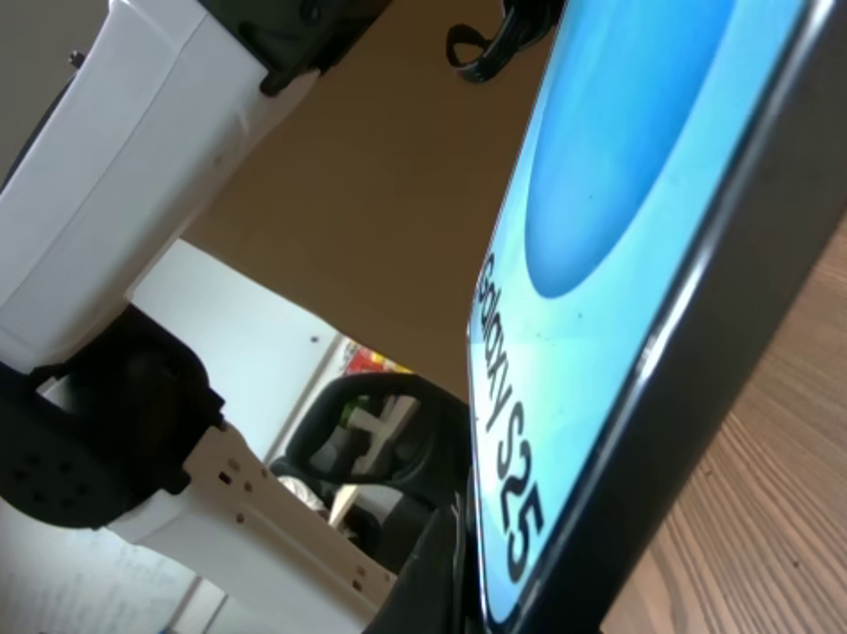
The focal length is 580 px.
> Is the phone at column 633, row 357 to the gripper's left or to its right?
Right.
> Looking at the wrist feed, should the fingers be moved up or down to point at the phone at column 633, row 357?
Up.
